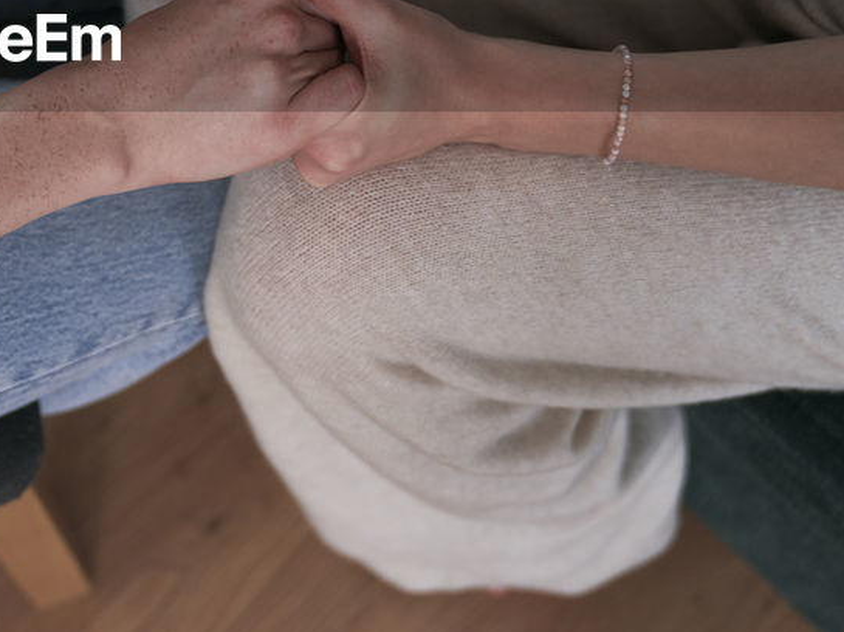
- Report the point-to-point distance between the thin chain bracelet at 621,107 and the spot at 488,459. Answer in cm. Leave out the unit.
= 19.1
- Please compute the straight-line distance between the spot at 188,45 and the spot at 699,302. Answer in cm. Leave out the unit.
= 23.6
- Tell me if the thin chain bracelet at 621,107 is beyond 60 cm from the camera.
= yes
- If I'm looking through this camera, how far away is the spot at 188,45? Answer in cm. Leave out the unit.
= 79.0
- From where this photo was taken, how far away is the spot at 488,459? Answer in cm. Leave out the unit.
= 87.5
- I'd like the distance from the camera to the spot at 699,302. Answer in cm. Leave out the unit.
= 79.7
- Camera-to-spot at 422,123 range? Answer in cm. Leave out the unit.
= 78.2
